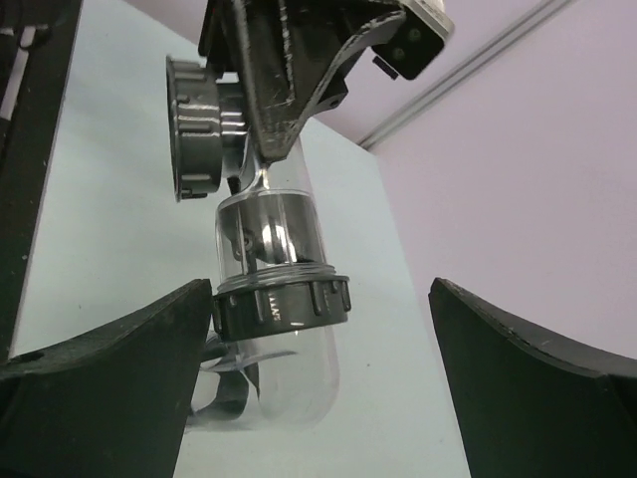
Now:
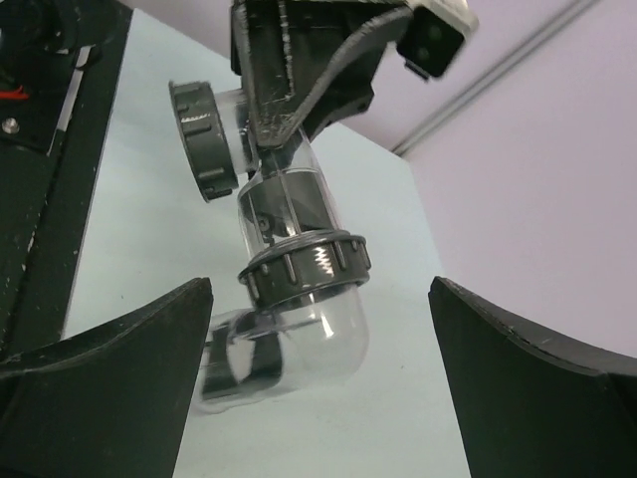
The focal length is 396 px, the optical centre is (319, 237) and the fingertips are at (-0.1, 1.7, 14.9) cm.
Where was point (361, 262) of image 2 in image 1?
[340, 304]
